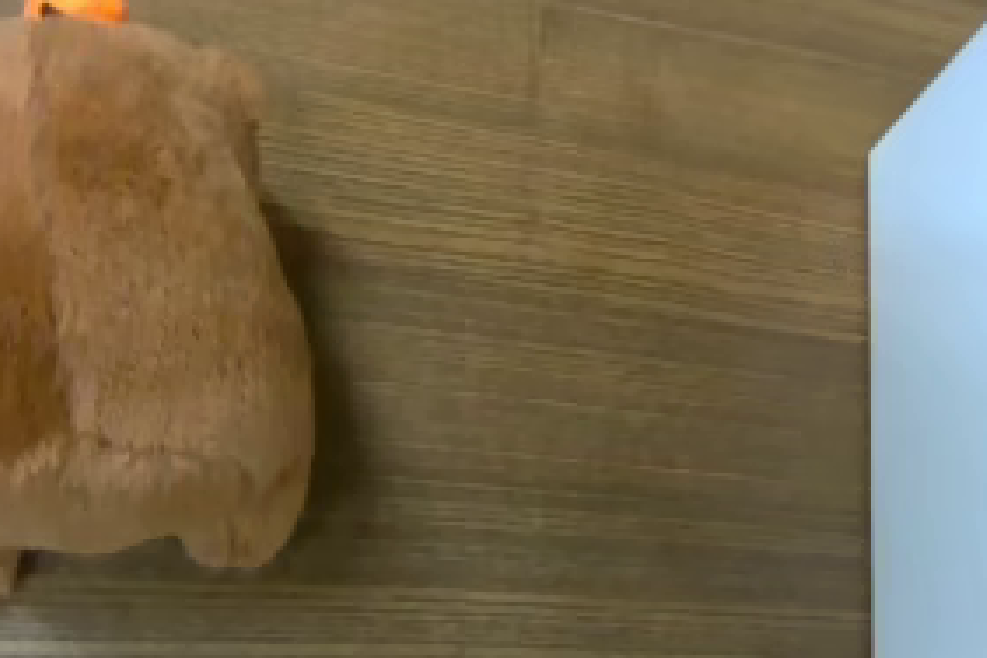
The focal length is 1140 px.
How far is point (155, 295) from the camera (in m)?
0.176
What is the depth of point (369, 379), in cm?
26.8
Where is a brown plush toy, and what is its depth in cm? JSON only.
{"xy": [68, 372], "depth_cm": 17.2}
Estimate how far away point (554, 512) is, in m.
0.269
